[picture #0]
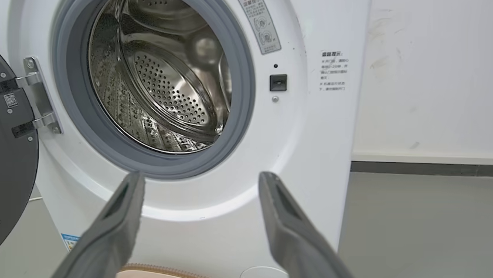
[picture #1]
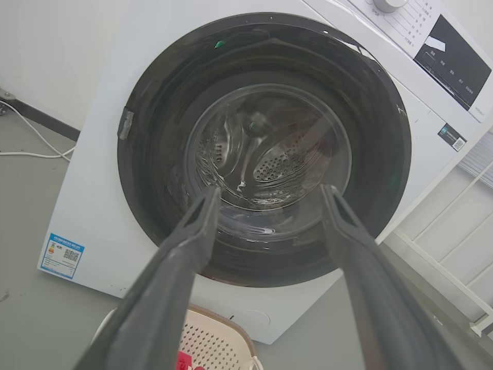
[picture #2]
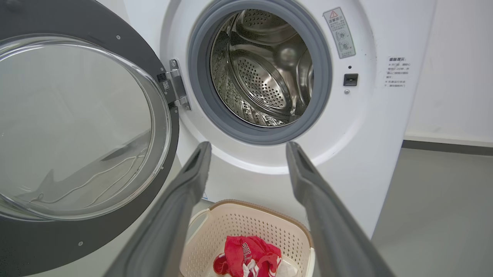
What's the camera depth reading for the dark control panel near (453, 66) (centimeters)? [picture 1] 38.4
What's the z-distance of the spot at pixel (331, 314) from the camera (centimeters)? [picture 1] 98.0
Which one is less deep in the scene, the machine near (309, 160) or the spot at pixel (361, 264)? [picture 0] machine near (309, 160)
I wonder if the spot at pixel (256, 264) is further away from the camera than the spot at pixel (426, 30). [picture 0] No.
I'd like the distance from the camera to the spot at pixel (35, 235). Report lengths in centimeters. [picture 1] 67.7
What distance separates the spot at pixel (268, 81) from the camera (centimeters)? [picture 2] 80.3
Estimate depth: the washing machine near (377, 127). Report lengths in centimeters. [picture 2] 34.8
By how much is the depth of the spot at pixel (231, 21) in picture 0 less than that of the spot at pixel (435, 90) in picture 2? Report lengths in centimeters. 34.5
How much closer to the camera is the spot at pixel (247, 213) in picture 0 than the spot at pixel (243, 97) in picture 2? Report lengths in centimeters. 34.9
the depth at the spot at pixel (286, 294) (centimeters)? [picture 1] 61.6
